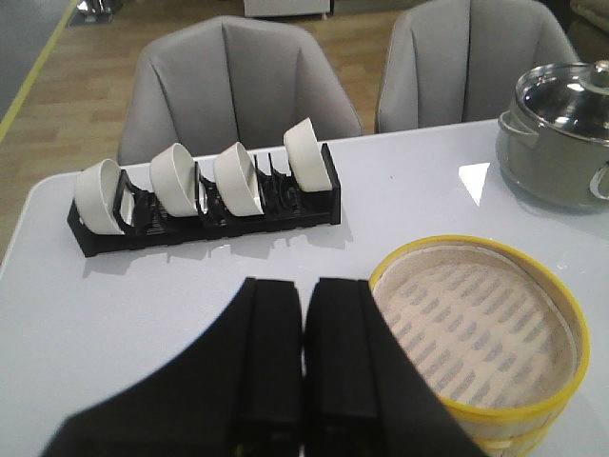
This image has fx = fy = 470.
Operator: I want to know how far point (x=288, y=49) is from the camera. (in cm) Just the number.
Robot: 95.0
Operator: Point (x=500, y=45) vs point (x=32, y=338): is the first one nearer the camera?
Robot: No.
Operator: Distance of point (x=471, y=83) from the lens in cm? Just the number.
Robot: 108.4
Operator: Where along the depth axis is point (x=215, y=258), counting from the camera in cm? Just the number.
Robot: 71.1
Operator: Point (x=476, y=43) — depth in cm? Just the number.
Robot: 105.3
Operator: In this picture, how far from the camera is point (x=557, y=355) in cm? Just the number.
Robot: 46.9
Operator: How distant is point (x=32, y=338) from point (x=557, y=355) in cm? Just the number.
Robot: 62.8
